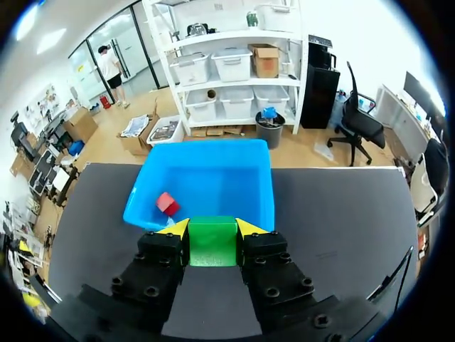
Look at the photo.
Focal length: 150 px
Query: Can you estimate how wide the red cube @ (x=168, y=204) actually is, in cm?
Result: 4.0 cm
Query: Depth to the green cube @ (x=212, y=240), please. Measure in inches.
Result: 3.6 in
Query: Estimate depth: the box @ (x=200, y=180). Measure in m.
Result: 0.299 m
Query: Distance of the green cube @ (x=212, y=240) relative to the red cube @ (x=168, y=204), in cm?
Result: 17.5 cm
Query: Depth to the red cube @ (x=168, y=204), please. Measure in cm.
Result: 24.5 cm
